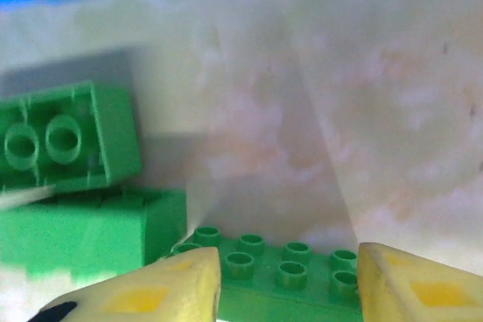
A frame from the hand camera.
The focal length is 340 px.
Which way, left or right in the image, would the green lego at (68, 136) be shoved if the green brick at (265, 302) were pushed straight into it?
left
Which gripper side, left or right, should face the green lego at (68, 136) for a sideways push, as the camera sees it?
left
